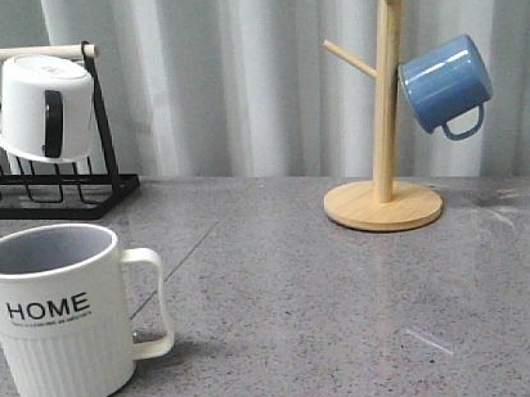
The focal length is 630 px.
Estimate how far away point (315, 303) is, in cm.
50.6
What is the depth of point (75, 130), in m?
0.641
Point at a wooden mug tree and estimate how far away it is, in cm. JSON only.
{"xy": [380, 204], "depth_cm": 66.9}
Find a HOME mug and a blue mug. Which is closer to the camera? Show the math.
HOME mug: at (52, 282), depth ~ 35.3 cm
Blue mug: at (445, 82), depth ~ 58.3 cm
Depths: 35.3 < 58.3
Closer to the camera: HOME mug
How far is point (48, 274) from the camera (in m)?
0.350
